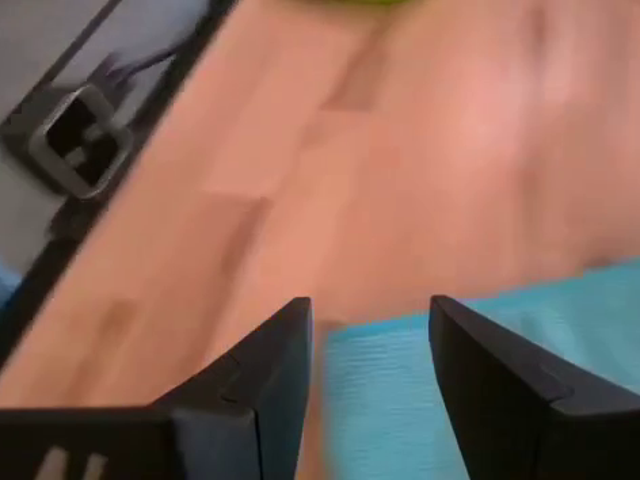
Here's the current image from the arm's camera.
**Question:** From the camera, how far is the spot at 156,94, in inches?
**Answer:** 11.7 in

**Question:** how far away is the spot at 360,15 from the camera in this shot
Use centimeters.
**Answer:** 31.2 cm

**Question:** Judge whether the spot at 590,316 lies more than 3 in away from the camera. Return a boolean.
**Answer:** true

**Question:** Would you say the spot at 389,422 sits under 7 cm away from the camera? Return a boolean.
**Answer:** false

